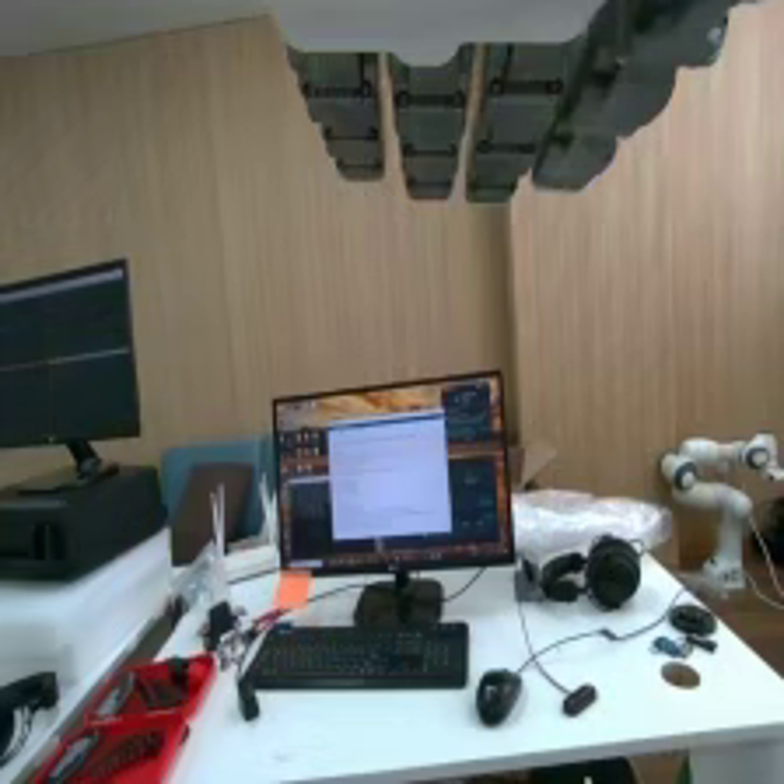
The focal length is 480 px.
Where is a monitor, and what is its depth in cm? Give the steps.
Pixel: (400, 481)
Edges: (281, 508), (508, 491)
Apparent size = √((508 − 281)² + (508 − 491)²) = 228 px
Actual size ≈ 51.6 cm
Distance = focal length × actual size ÷ apparent size = 480 × 51.6 ÷ 228 = 108.6 cm
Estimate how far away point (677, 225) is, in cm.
244.7
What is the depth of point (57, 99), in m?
2.537
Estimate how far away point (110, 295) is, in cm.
112.2
